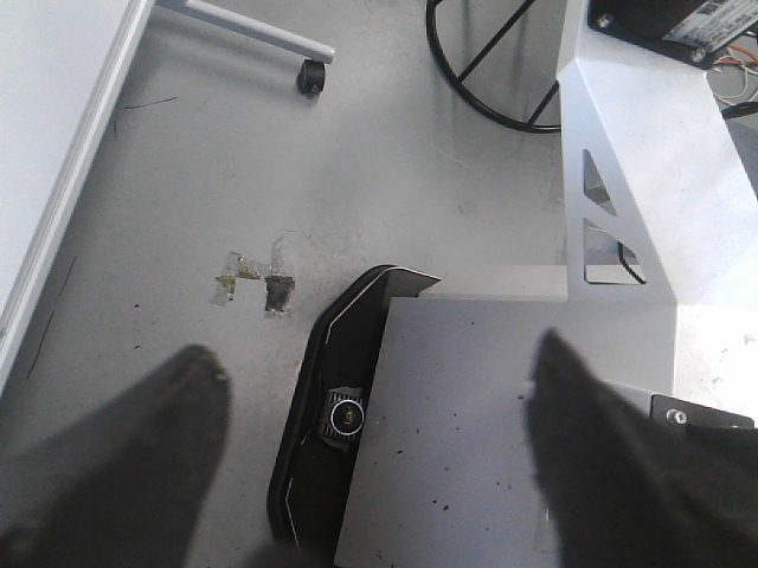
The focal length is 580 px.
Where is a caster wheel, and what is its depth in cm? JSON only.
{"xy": [312, 77], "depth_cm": 109.9}
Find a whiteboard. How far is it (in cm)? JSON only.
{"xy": [66, 52], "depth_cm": 34.7}
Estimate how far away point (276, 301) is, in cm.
102.7
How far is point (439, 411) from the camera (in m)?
0.673
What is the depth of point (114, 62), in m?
0.383
